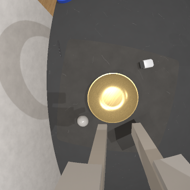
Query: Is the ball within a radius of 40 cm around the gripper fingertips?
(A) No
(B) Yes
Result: (B) Yes
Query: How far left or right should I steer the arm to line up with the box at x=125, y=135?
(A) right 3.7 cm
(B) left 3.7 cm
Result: (A) right 3.7 cm
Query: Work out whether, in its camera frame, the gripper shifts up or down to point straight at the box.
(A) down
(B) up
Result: (A) down
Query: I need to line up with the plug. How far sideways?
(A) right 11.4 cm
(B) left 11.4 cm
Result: (A) right 11.4 cm
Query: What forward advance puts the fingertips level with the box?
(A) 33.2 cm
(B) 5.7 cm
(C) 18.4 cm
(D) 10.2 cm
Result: (C) 18.4 cm
